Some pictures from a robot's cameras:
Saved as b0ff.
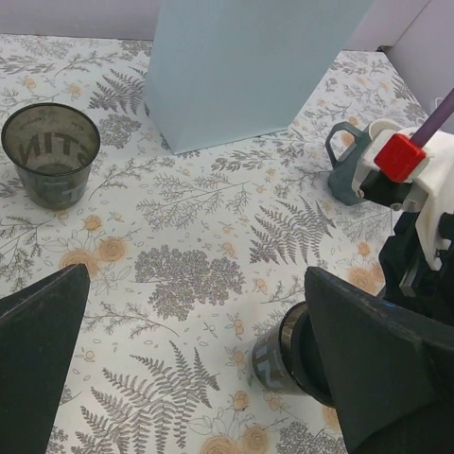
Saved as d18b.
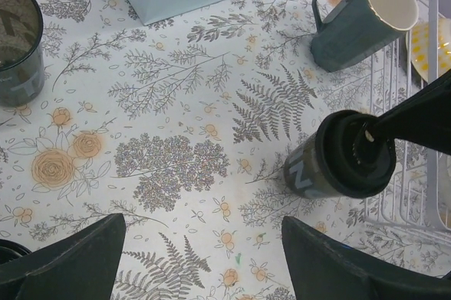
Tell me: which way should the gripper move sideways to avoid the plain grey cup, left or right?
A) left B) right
A) left
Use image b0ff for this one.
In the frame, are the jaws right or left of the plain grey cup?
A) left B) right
B) right
